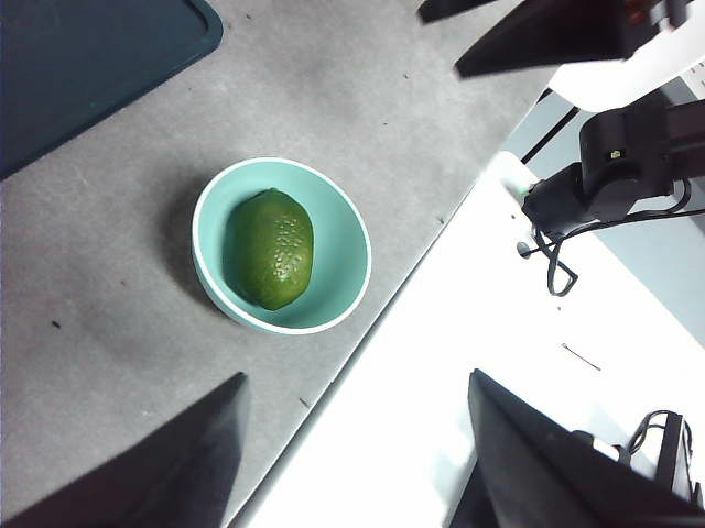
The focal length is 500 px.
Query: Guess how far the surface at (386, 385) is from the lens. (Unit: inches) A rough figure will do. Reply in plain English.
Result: From the lens, the surface at (386, 385) is about 15 in away.
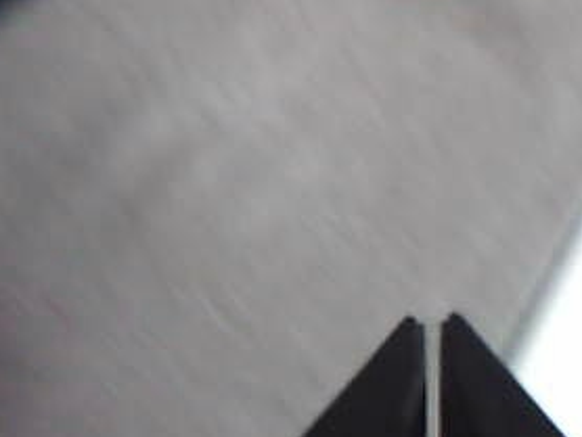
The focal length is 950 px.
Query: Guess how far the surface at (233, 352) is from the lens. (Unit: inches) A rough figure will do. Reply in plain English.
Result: From the lens, the surface at (233, 352) is about 14 in away.
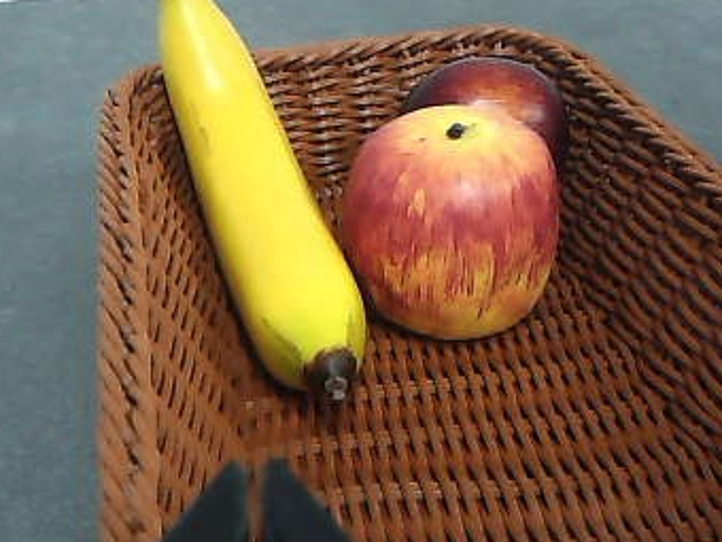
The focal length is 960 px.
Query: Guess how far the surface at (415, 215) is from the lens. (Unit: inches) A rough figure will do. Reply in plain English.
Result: From the lens, the surface at (415, 215) is about 12 in away.
